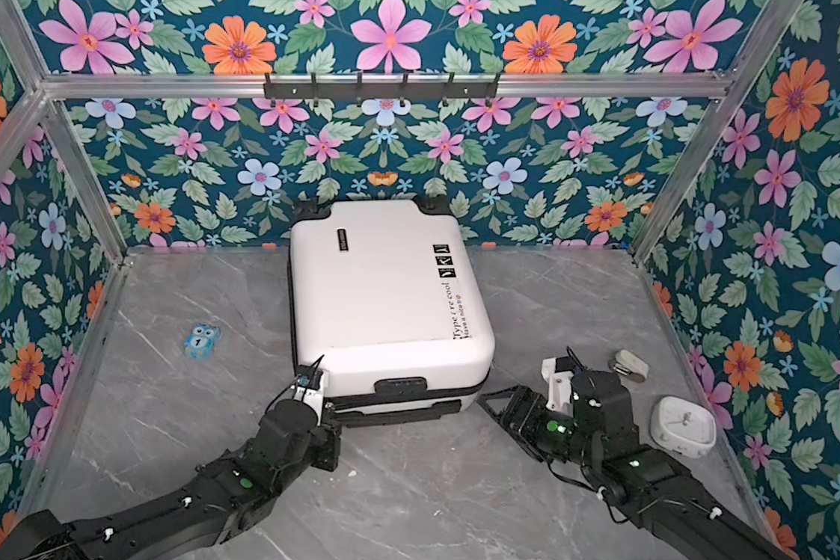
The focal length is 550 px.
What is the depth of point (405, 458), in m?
0.922
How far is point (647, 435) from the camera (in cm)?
94.1
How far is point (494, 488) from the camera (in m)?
0.888
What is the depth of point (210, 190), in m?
1.133
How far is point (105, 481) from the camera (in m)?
0.900
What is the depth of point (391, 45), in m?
0.908
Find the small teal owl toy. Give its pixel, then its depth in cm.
(201, 341), 104.9 cm
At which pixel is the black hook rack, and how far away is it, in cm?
(313, 90), 92.9 cm
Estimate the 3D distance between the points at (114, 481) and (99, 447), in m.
0.074
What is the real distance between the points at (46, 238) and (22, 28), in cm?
35.2
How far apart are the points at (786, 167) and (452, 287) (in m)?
0.549
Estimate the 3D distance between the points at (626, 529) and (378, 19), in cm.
89.2
